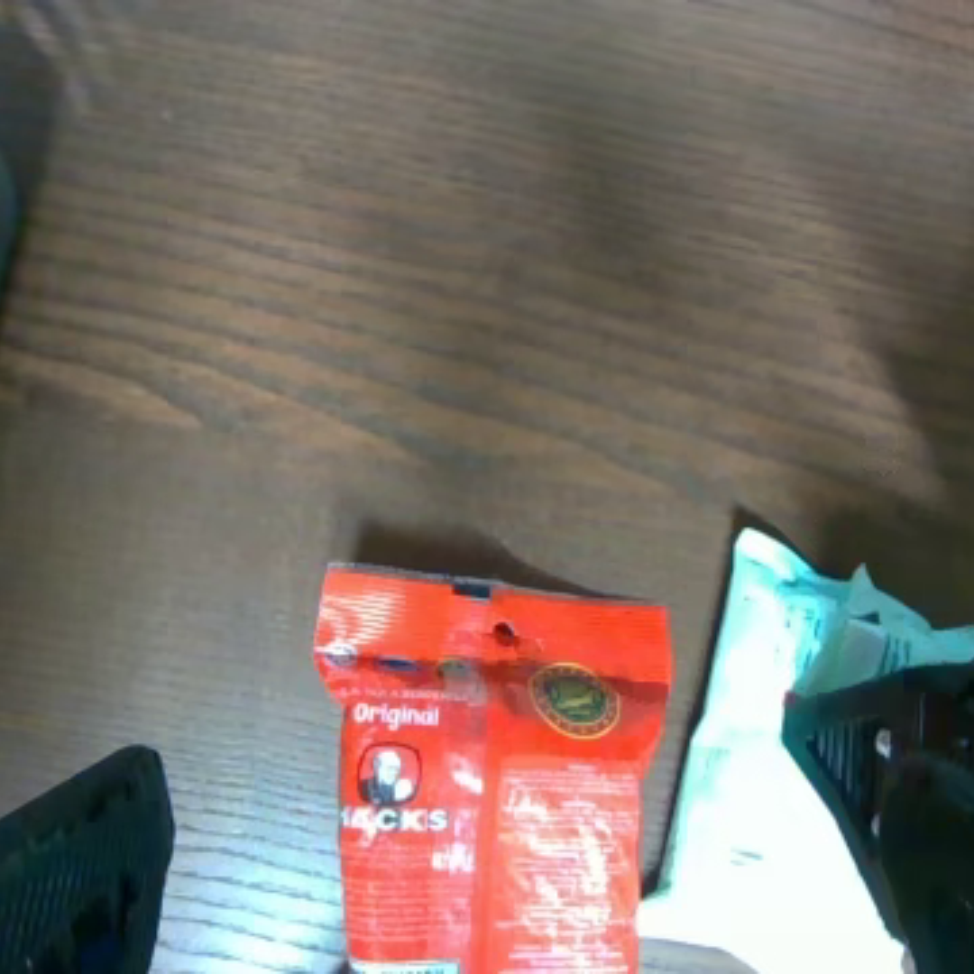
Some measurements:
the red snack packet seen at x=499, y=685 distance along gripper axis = 14cm
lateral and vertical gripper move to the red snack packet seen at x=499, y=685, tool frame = left by 1cm; down by 10cm
